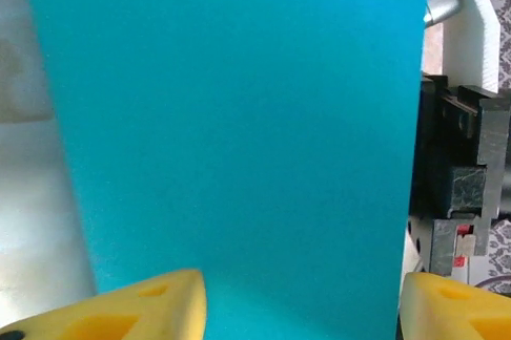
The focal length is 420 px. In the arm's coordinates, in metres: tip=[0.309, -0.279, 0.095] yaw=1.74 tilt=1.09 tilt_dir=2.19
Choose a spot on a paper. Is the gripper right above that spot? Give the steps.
Paper: pixel (233, 96)
Where the gripper would land: (271, 283)
Error right in the image ~ -0.010 m
Error up in the image ~ 0.044 m
Image right, in the arm's axes = (cos(yaw), sin(yaw)) = (cos(1.74), sin(1.74)) = (-0.168, 0.986)
Image up, in the arm's axes = (-sin(yaw), cos(yaw)) = (-0.986, -0.168)
Move = error right * image right + error up * image up = -0.010 * (-0.168, 0.986) + 0.044 * (-0.986, -0.168) = (-0.042, -0.017) m
Goal = tip + move = (0.309, -0.279) + (-0.042, -0.017) = (0.267, -0.296) m
Distance to move = sqrt((-0.042)**2 + (-0.017)**2) = 0.045 m
Lined up (within 0.02 m)? 0.045 >= 0.02, so no
